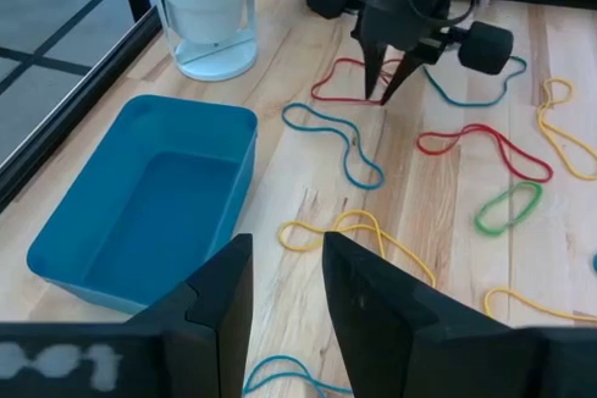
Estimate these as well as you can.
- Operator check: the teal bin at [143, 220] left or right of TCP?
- left
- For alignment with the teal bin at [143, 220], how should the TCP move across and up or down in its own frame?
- left 114 millimeters; down 101 millimeters
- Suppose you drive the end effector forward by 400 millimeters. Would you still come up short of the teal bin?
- no
